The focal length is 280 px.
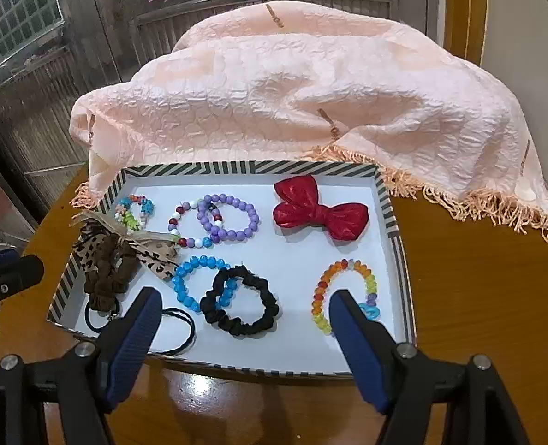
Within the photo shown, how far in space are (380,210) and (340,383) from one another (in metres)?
0.183

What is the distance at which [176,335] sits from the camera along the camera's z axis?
228mm

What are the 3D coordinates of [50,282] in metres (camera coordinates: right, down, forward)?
(-0.280, 0.079, 0.270)

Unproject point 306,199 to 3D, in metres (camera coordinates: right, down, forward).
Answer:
(0.035, -0.024, 0.300)

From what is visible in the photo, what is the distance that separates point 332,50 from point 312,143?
16.3 cm

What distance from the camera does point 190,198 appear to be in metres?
0.338

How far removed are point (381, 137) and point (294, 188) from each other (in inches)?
5.89

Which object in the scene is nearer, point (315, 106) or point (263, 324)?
point (263, 324)

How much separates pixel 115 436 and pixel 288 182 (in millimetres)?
316

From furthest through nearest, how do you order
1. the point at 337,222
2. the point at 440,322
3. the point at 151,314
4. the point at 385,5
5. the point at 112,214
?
the point at 385,5
the point at 112,214
the point at 337,222
the point at 440,322
the point at 151,314

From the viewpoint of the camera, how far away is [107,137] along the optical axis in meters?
0.350

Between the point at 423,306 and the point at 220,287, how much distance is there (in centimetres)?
19.1

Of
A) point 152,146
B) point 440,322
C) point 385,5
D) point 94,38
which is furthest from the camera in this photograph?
point 94,38

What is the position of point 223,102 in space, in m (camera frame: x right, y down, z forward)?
(-0.063, -0.156, 0.339)

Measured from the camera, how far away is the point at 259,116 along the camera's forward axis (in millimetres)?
351

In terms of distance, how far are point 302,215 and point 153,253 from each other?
0.156 meters

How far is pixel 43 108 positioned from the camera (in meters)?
0.664

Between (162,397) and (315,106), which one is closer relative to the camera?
(162,397)

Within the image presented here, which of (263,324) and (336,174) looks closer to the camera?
(263,324)

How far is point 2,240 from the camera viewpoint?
4.251 feet

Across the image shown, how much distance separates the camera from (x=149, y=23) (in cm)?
50.3

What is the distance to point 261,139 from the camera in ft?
1.303

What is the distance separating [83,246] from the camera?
25.7 cm
